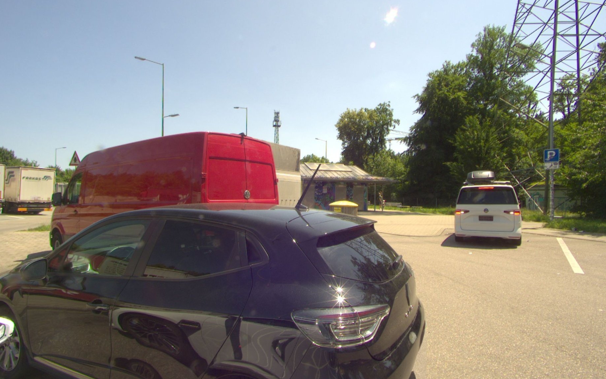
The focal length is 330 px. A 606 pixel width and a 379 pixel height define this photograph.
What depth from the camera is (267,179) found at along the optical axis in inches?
236

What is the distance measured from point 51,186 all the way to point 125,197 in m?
29.6

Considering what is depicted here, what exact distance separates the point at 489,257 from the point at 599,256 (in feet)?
9.56

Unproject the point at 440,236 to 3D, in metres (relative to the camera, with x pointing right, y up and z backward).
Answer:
(5.46, -1.78, -12.90)

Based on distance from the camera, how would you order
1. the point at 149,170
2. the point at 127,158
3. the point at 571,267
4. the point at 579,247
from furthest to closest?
the point at 579,247 → the point at 571,267 → the point at 127,158 → the point at 149,170

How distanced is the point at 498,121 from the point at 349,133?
24466 mm

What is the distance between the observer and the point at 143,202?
18.7 ft

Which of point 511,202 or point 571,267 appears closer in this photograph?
point 571,267

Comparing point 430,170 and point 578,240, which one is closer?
point 578,240

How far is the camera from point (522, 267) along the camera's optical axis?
7061 mm

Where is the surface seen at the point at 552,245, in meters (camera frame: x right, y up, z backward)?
(7.75, -1.69, -10.11)

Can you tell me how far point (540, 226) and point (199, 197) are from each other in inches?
720

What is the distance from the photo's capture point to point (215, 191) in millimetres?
5005

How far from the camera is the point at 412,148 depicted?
55.3 meters

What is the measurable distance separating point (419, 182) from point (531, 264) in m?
52.0

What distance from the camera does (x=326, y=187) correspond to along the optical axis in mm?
29672

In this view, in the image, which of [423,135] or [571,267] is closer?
[571,267]

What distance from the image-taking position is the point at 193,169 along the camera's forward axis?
499cm

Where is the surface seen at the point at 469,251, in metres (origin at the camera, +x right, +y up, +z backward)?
(4.64, -1.67, -9.07)

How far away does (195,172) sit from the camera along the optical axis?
4964 mm

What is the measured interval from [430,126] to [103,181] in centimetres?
4999

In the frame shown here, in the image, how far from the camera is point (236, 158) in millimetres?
5424

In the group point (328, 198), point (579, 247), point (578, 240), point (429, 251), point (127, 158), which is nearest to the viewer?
point (127, 158)
